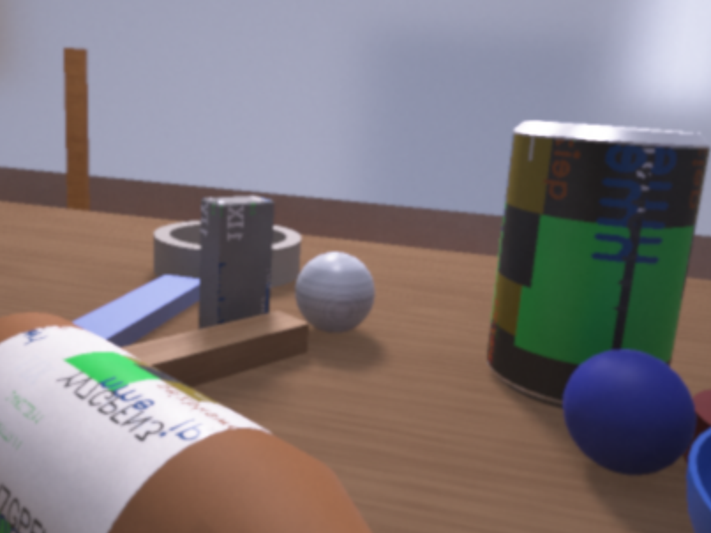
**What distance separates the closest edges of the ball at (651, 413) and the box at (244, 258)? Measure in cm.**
15

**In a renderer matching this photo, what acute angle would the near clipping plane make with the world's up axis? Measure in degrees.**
14

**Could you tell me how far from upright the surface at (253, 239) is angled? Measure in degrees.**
0

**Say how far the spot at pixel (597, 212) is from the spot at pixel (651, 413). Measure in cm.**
8

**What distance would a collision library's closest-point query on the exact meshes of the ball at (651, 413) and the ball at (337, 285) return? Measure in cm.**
11

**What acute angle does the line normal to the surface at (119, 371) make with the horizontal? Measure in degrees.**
84

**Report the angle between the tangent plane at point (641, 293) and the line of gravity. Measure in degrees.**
0

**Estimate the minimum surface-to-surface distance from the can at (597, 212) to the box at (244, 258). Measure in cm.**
11

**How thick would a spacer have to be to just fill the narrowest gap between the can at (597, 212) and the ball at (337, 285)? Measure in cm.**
6

